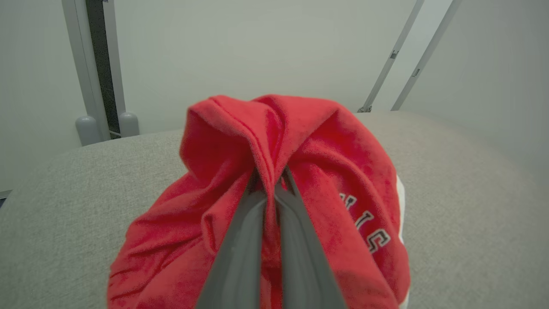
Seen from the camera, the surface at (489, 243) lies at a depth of 24 centimeters.
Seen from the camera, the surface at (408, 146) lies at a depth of 44 centimeters.
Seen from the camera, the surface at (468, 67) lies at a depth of 76 centimeters.
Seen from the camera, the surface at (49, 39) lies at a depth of 33 centimeters.
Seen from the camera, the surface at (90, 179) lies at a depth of 22 centimeters.
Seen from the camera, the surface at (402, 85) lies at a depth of 97 centimeters.
